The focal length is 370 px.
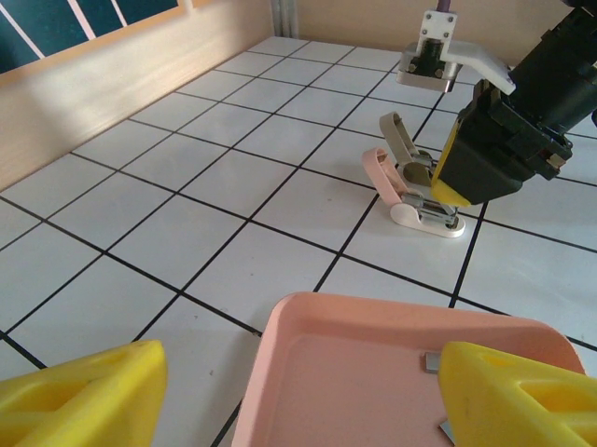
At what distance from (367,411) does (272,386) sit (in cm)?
6.3

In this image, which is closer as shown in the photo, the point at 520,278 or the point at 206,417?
the point at 206,417

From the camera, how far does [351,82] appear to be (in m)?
0.589

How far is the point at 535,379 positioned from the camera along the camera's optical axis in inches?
2.78

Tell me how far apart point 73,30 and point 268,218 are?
35.7 centimetres

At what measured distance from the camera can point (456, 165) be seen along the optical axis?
10.94 inches

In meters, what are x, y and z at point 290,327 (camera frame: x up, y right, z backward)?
(-0.073, -0.004, -0.264)

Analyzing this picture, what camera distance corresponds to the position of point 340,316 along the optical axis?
25.6cm

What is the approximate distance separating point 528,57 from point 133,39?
20.09 inches

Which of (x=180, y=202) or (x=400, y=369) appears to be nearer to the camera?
(x=400, y=369)

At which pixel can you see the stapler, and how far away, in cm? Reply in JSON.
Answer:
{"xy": [410, 191], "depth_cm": 34.8}

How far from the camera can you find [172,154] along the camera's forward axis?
1.546ft

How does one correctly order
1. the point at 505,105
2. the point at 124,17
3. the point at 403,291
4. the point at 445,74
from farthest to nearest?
1. the point at 124,17
2. the point at 403,291
3. the point at 445,74
4. the point at 505,105

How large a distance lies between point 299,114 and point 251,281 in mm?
298

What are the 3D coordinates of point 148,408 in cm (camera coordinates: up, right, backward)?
(-4.3, -3.5, -8.6)

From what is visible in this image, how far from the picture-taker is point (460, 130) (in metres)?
0.264

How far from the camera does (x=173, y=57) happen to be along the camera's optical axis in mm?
597

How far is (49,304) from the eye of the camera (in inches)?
12.25
